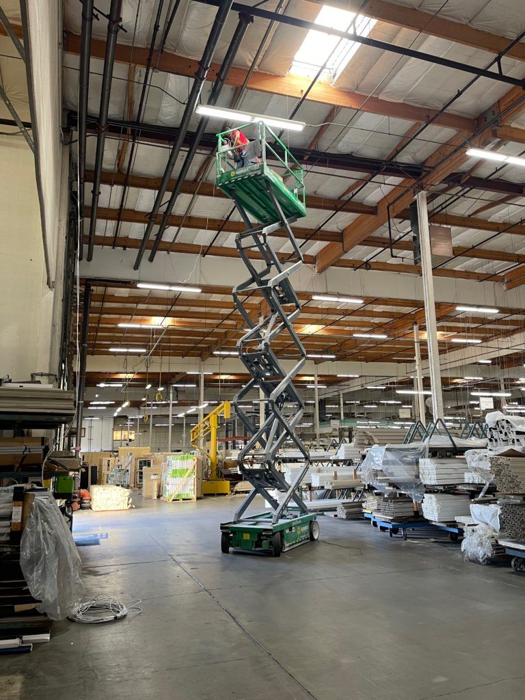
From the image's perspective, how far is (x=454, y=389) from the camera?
125ft

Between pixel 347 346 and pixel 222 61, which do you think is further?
pixel 347 346

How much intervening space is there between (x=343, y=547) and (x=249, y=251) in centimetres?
1021

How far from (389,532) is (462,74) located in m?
9.19

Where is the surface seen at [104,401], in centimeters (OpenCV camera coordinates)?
(-1186, 387, 3606)

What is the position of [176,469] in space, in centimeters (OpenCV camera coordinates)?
(-326, 453, 1830)

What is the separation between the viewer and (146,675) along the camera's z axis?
12.2 ft

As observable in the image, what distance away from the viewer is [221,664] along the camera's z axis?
152 inches

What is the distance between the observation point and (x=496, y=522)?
7.18 m

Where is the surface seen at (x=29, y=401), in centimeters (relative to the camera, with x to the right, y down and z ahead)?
(-239, 53, 493)

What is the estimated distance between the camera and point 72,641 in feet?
14.6

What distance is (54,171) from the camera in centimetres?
758

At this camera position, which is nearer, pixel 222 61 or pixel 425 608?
pixel 425 608

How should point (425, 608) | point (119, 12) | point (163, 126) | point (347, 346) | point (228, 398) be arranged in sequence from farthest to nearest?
point (228, 398) → point (347, 346) → point (163, 126) → point (119, 12) → point (425, 608)

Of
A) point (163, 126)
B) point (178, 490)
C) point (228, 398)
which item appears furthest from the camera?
point (228, 398)

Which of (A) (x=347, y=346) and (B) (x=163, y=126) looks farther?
(A) (x=347, y=346)

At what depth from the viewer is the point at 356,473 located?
13859 mm

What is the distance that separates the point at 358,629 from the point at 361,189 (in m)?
11.0

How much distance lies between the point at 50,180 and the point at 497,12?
7.60m

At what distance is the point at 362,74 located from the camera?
29.6 ft

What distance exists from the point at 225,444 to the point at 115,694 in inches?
1340

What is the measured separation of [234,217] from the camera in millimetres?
13938

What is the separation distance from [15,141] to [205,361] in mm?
20800
